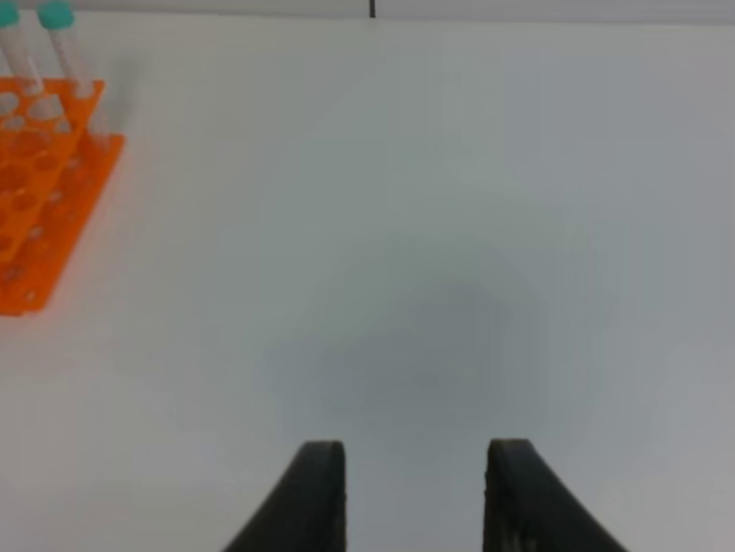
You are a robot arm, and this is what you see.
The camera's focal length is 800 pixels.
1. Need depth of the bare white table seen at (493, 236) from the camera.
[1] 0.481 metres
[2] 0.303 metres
[1] 0.481 metres
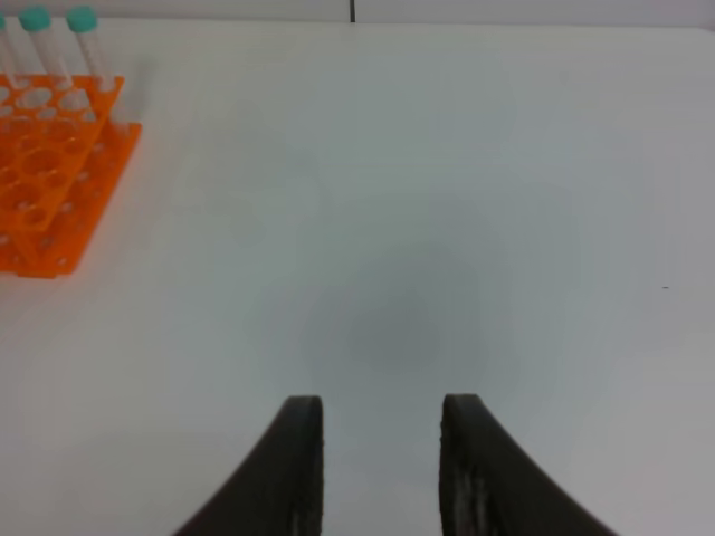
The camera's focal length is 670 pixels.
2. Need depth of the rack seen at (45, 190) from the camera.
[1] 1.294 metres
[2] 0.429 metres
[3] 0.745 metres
[2] 0.429 metres
